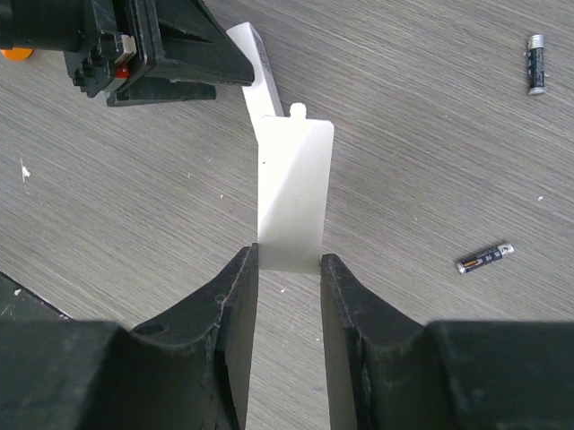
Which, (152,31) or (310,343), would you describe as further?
(310,343)

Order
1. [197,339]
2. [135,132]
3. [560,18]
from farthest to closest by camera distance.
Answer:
[135,132]
[560,18]
[197,339]

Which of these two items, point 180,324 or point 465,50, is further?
point 465,50

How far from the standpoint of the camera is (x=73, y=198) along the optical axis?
36.2 cm

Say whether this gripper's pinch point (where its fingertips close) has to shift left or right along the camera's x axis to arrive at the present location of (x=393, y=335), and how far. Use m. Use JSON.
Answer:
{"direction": "right", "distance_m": 0.019}

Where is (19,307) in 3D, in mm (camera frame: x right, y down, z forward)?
(-258, 90, 378)

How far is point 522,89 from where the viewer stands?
283 millimetres

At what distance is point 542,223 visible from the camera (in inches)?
11.19

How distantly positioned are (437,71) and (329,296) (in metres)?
0.254

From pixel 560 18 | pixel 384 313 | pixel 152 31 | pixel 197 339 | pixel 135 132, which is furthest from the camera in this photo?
pixel 135 132

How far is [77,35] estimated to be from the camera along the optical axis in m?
0.215

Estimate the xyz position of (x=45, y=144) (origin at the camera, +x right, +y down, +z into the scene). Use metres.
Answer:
(-0.225, -0.066, 0.366)

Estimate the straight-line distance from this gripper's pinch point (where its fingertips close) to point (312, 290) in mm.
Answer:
179

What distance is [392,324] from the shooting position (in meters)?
0.079

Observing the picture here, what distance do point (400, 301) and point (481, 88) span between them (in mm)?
176

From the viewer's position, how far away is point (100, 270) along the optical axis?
0.360 metres

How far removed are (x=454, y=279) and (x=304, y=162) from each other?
0.727 ft

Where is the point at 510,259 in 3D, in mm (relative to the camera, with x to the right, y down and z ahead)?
(171, 34, 290)

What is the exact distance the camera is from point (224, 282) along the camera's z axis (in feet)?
0.352

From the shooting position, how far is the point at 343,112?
31.0 centimetres

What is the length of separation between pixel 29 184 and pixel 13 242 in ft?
0.192

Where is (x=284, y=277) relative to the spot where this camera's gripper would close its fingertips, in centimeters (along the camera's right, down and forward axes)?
(-0.3, 3.5, 17.6)

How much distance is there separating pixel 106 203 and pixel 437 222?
0.288 metres

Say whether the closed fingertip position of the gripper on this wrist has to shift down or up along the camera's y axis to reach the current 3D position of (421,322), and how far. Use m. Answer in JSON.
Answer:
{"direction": "down", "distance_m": 0.069}

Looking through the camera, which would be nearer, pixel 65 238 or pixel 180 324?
pixel 180 324

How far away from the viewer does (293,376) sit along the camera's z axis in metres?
0.328

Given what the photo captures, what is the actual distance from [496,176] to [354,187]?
0.107 metres
